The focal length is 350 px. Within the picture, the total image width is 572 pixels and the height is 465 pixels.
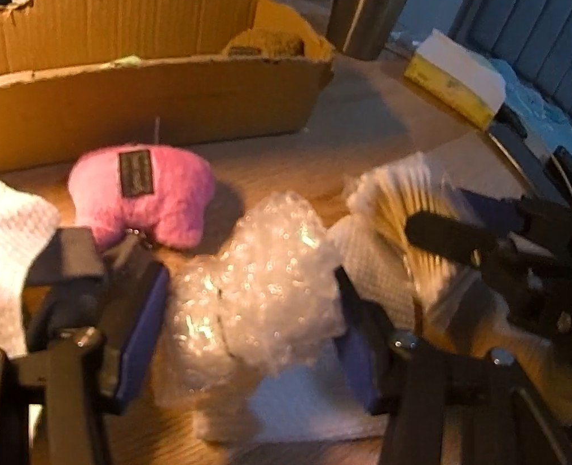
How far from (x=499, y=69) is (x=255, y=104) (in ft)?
5.626

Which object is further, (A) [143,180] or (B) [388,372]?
(A) [143,180]

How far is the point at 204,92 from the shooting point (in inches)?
6.82

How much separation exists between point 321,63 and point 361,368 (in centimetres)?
17.5

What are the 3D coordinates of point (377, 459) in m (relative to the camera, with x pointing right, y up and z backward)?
(0.046, -0.108, -0.134)

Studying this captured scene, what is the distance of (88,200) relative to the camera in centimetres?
14.2

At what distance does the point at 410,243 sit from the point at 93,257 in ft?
0.467

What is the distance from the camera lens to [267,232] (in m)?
0.094

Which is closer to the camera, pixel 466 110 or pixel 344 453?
pixel 344 453

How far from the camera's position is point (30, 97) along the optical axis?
4.73 inches

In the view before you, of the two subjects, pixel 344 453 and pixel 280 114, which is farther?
pixel 280 114

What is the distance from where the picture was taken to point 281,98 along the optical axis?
0.674 ft

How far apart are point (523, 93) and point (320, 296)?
6.194 feet

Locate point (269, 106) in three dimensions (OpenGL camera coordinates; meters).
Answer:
(-0.010, 0.079, -0.208)

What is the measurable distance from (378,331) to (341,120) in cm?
22.6

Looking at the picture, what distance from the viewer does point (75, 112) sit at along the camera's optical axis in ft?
0.470

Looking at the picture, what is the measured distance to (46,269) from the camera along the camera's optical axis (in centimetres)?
10.2

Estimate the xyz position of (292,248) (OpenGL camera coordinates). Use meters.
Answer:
(0.002, -0.004, -0.091)

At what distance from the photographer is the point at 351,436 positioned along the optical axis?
13.6cm

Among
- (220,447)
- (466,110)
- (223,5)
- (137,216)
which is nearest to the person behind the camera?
(220,447)

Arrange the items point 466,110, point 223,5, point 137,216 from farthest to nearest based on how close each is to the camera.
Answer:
point 466,110
point 223,5
point 137,216

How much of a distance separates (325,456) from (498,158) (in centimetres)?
34.5

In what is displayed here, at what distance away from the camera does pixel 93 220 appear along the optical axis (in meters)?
0.143
